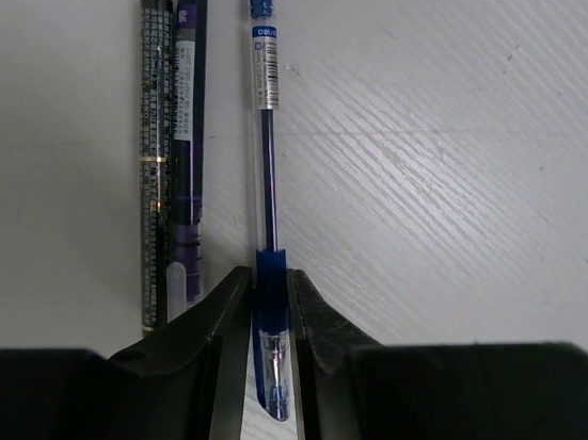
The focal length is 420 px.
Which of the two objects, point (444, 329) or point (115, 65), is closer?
point (115, 65)

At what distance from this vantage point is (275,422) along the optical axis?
164mm

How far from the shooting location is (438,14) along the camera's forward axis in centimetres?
14.7

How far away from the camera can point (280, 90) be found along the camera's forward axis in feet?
0.463

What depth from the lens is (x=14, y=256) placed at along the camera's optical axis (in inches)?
5.32

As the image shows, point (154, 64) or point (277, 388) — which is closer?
point (154, 64)

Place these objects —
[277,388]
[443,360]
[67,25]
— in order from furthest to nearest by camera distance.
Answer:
[277,388] → [67,25] → [443,360]

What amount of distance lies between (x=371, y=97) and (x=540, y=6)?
0.232 ft

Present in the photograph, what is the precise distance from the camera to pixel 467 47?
151mm

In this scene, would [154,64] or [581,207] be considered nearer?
[154,64]

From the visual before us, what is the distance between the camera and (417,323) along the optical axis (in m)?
0.167

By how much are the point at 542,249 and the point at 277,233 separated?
0.361ft

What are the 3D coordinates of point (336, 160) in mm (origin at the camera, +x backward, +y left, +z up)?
(-149, -15, 21)

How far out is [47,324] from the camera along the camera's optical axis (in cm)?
14.1

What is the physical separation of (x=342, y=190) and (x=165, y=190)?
0.201ft

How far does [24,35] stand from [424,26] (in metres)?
0.129

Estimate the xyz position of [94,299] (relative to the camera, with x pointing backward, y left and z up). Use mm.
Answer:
(-142, 69, -28)

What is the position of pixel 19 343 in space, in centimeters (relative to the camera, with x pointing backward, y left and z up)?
(-14.0, 9.5, -4.3)

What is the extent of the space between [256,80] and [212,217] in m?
0.048

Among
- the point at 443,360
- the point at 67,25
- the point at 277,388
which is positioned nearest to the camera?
the point at 443,360

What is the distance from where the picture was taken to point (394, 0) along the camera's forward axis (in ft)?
0.469

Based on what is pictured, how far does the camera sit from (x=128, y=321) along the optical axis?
146mm

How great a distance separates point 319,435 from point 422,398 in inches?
1.32
